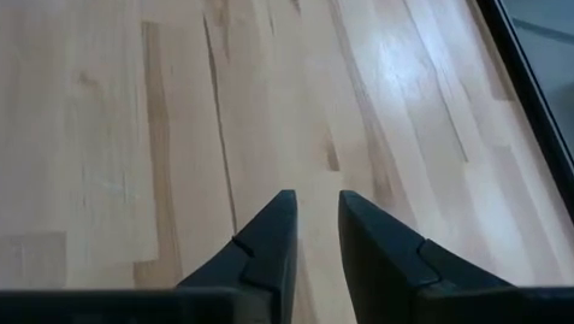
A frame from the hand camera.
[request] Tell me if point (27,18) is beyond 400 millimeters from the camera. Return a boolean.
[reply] false
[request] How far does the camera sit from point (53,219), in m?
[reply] Depth: 0.193 meters.
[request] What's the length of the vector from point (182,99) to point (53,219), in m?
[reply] Roughly 0.100 meters in a straight line.
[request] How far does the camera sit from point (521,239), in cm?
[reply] Approximately 34.8 centimeters.
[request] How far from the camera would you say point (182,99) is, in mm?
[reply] 249 millimeters from the camera.
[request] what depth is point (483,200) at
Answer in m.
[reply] Point (483,200) sits about 0.344 meters away.
